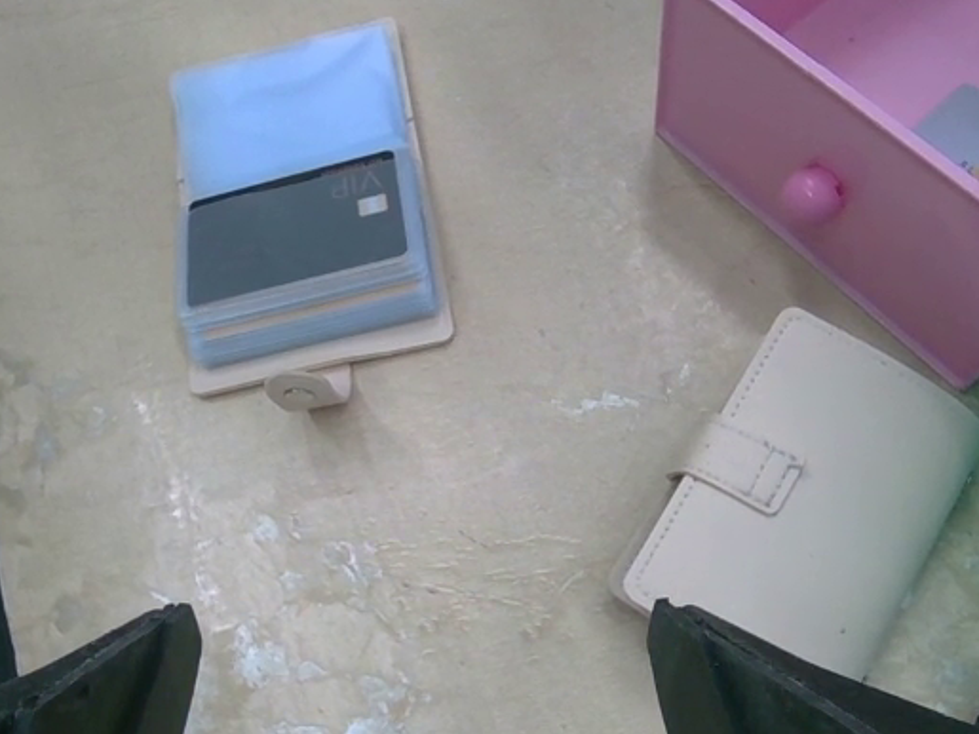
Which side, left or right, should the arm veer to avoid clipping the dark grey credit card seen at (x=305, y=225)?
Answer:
right
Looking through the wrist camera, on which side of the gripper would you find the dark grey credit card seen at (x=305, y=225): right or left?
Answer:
left
